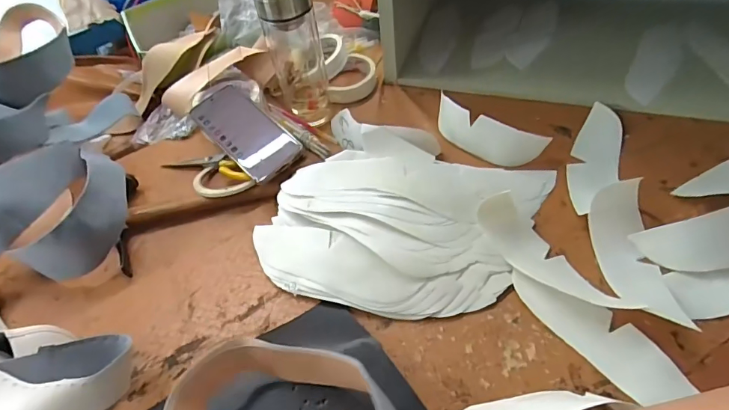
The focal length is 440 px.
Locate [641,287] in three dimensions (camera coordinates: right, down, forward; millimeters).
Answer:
(270, 81, 424)

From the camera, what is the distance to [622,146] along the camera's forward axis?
0.552 metres

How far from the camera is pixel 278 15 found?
51.6 centimetres

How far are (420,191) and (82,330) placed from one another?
396mm

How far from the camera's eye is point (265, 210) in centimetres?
55.3

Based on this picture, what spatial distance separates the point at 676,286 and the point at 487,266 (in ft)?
0.595

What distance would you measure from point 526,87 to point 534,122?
78 mm

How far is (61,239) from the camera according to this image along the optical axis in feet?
1.492

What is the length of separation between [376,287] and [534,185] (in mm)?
231

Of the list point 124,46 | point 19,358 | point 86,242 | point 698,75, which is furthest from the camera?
point 124,46

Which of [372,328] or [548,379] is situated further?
[372,328]

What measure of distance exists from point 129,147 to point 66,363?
1.316 ft

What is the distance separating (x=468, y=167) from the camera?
538 millimetres

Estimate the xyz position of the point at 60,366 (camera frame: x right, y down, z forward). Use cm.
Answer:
(-26.1, 13.8, 37.4)

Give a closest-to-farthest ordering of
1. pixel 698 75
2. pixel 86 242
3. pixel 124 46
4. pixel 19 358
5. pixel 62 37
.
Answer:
pixel 19 358 < pixel 86 242 < pixel 698 75 < pixel 62 37 < pixel 124 46

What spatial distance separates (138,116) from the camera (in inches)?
27.67

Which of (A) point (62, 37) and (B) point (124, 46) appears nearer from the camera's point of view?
(A) point (62, 37)

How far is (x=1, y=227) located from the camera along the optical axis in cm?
46.6

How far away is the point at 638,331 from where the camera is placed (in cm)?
39.7

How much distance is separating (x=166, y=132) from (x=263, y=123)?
0.206m

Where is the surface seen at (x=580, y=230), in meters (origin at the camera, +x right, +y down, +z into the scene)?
(0.236, 0.028, 0.475)

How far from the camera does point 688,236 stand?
42.4cm

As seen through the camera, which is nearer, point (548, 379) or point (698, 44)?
point (548, 379)
